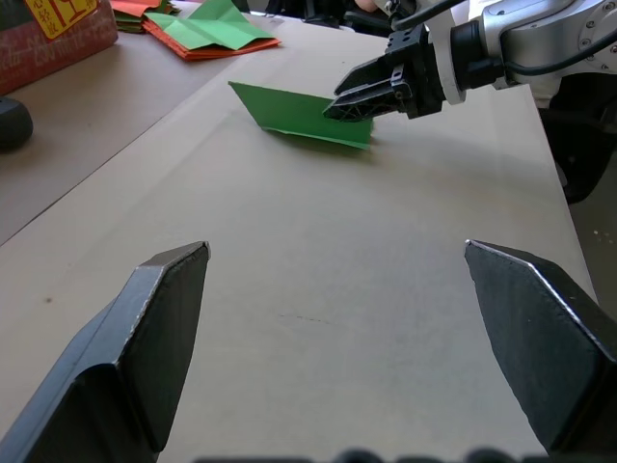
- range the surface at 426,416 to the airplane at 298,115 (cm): 26.6
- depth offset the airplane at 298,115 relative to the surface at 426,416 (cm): 16.6
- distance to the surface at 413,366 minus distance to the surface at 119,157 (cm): -11.4
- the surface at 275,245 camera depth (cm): 25.8
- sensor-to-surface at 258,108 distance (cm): 35.3
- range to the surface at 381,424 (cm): 17.9
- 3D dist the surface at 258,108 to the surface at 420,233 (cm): 18.9
